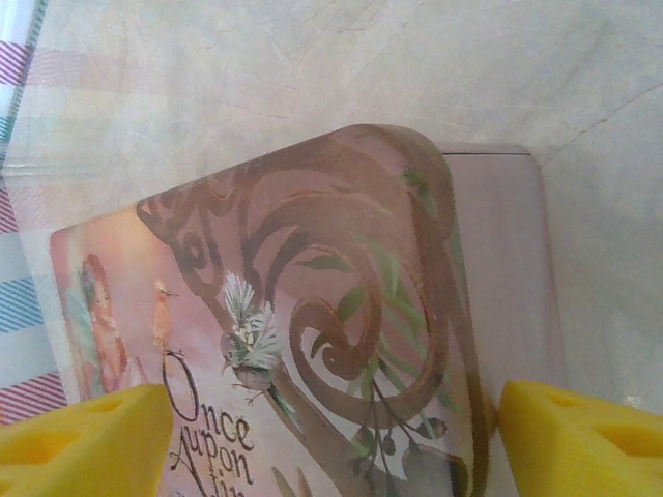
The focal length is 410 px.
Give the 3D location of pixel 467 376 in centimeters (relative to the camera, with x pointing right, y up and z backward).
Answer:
(3.0, -2.7, -8.7)

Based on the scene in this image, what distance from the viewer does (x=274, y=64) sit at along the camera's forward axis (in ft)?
0.668

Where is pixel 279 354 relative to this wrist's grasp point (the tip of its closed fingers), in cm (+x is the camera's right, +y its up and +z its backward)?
(-1.4, 0.7, -1.8)

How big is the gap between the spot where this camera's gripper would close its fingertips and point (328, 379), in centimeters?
0.8

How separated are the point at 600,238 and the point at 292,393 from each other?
0.341ft

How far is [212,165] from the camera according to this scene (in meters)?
0.256

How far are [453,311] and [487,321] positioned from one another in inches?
0.62

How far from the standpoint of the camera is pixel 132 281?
164 millimetres

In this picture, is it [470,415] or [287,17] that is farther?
[287,17]

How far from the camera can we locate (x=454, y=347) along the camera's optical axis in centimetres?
8.5

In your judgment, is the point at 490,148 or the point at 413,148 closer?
the point at 413,148

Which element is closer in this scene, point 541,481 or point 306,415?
point 541,481

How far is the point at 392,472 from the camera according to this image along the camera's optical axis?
0.299 ft

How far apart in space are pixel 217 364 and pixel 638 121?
14.4 centimetres

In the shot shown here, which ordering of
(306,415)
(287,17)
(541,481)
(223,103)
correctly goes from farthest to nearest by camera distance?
(223,103)
(287,17)
(306,415)
(541,481)

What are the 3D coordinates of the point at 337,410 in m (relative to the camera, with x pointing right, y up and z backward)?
(0.003, -0.039, -0.099)

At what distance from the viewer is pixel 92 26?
33.6cm

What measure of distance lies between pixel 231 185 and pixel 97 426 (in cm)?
6.8

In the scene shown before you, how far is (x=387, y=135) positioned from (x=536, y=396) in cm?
6.1

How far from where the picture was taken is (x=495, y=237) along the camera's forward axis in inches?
4.06

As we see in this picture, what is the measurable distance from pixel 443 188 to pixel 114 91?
0.334 meters

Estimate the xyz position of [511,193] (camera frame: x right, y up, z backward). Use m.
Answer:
(0.052, 0.016, -0.114)

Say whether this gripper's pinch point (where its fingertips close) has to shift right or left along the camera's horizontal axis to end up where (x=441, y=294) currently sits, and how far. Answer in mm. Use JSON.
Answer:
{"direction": "right", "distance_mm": 22}

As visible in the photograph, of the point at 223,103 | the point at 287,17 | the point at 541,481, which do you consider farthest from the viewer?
the point at 223,103

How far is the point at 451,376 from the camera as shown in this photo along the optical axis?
0.278 feet

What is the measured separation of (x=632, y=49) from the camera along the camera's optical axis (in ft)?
0.365

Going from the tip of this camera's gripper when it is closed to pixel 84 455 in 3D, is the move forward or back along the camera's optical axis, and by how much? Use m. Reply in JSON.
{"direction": "back", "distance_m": 0.028}
